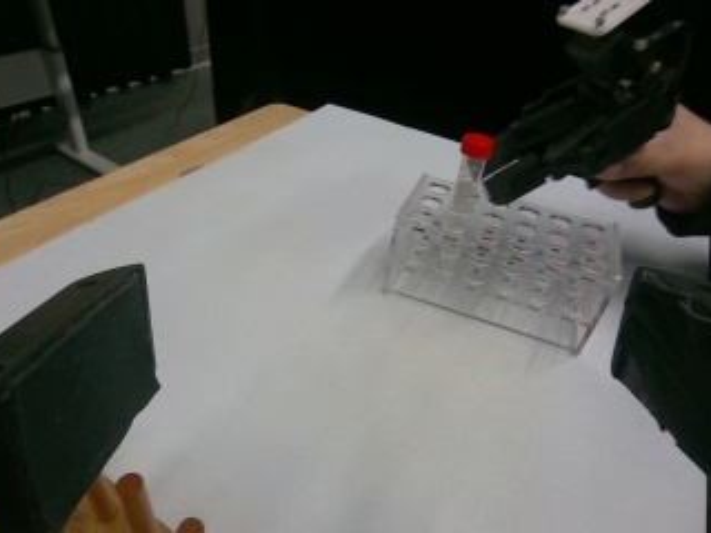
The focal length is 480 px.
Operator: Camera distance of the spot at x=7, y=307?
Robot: 343 millimeters
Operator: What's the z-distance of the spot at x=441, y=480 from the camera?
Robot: 272 millimeters
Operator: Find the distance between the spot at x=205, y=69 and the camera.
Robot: 2668 millimeters
